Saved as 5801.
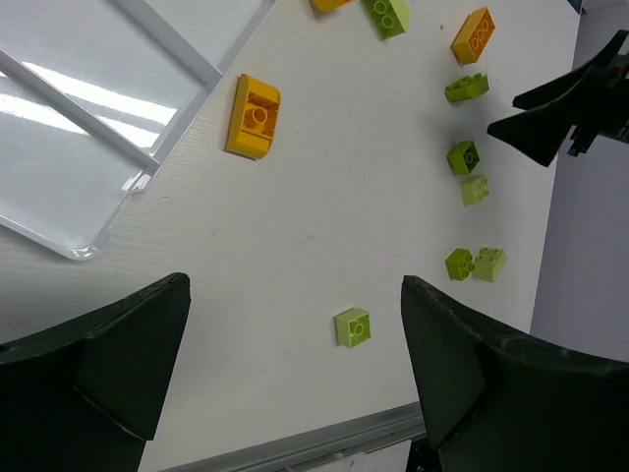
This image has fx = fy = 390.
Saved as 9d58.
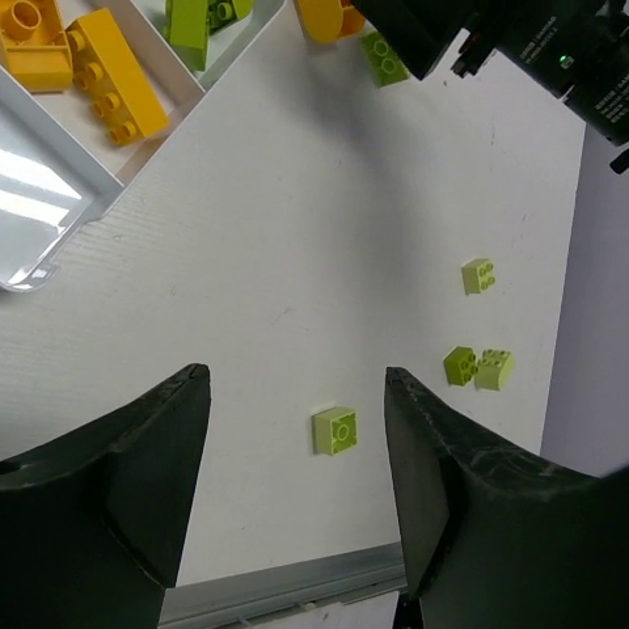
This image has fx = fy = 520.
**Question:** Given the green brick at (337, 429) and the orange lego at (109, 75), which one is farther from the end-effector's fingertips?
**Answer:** The green brick

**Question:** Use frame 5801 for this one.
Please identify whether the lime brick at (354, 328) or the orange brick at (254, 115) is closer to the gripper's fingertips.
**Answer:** The orange brick

